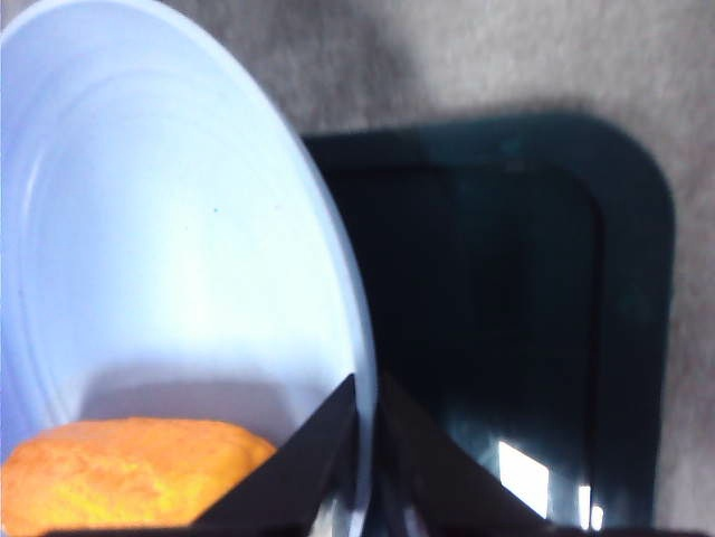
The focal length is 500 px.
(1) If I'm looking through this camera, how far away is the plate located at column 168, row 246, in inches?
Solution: 6.7
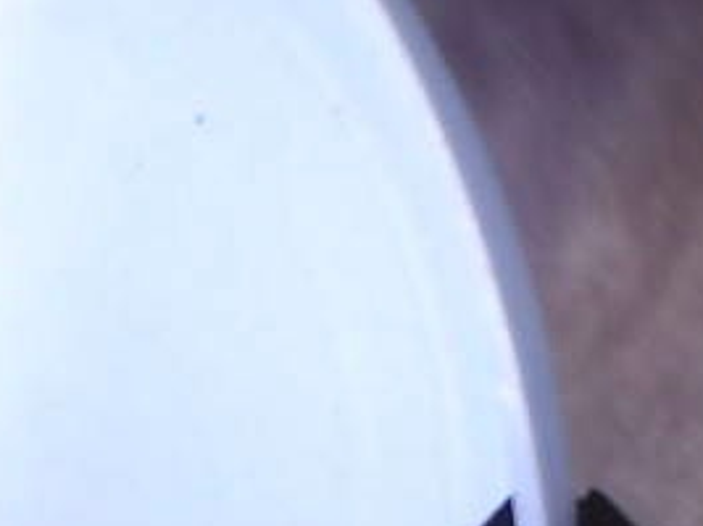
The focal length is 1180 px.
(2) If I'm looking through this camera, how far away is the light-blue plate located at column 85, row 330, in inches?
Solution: 7.4
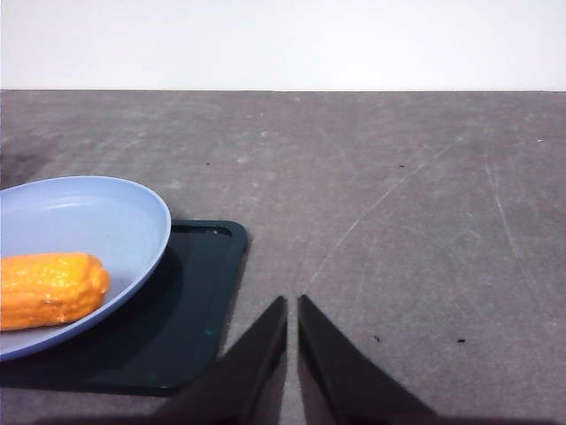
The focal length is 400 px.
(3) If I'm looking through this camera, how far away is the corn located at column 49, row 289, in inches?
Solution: 9.3
